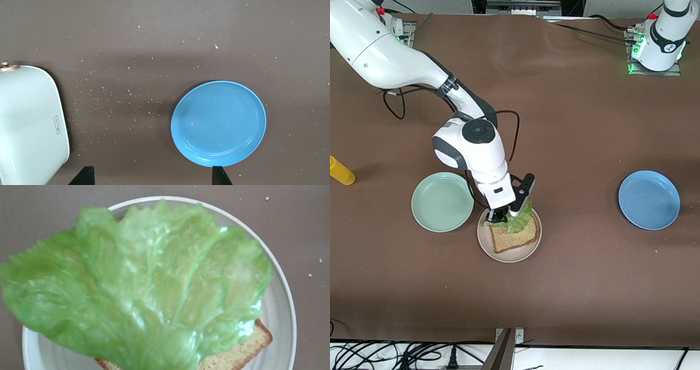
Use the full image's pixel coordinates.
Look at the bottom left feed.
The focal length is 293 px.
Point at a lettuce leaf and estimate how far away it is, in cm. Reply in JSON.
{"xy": [136, 292], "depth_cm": 12.1}
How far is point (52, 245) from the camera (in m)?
0.119
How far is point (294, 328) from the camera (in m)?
0.237
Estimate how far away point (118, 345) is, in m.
0.122
